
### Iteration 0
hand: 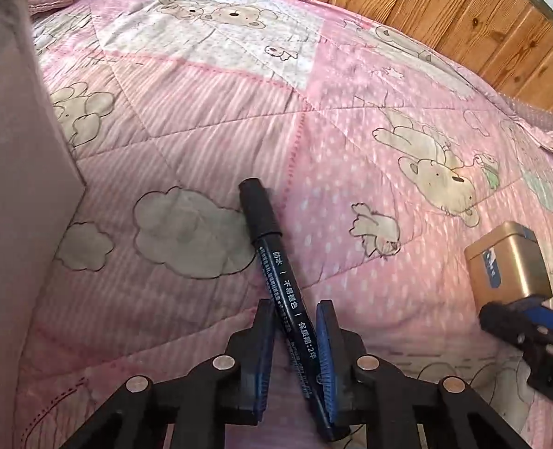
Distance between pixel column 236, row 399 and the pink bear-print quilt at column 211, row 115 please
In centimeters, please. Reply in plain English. About 17 centimetres apart.
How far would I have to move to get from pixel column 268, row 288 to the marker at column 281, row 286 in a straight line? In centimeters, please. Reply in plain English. My estimate is 1 centimetre.
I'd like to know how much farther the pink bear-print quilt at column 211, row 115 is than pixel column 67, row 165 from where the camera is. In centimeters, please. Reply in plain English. It's 7 centimetres farther away.

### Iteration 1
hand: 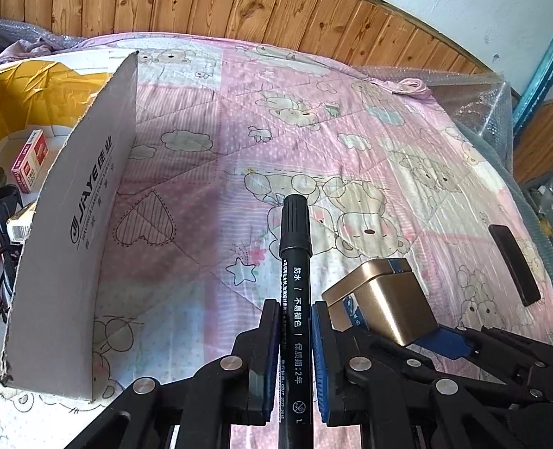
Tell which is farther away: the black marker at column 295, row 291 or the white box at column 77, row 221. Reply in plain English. The white box, it's more distant.
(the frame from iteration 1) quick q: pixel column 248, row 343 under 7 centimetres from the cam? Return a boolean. false
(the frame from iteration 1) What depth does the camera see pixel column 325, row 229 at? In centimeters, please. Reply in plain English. Close to 31 centimetres.
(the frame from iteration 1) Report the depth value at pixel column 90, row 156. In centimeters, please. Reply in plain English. About 17 centimetres from the camera.
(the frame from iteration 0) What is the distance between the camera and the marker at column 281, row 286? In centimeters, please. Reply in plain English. Estimated at 12 centimetres.
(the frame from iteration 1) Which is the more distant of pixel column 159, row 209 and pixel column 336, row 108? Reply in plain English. That would be pixel column 336, row 108.
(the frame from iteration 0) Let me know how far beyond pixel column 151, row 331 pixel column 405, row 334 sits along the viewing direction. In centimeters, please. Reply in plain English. My estimate is 2 centimetres.
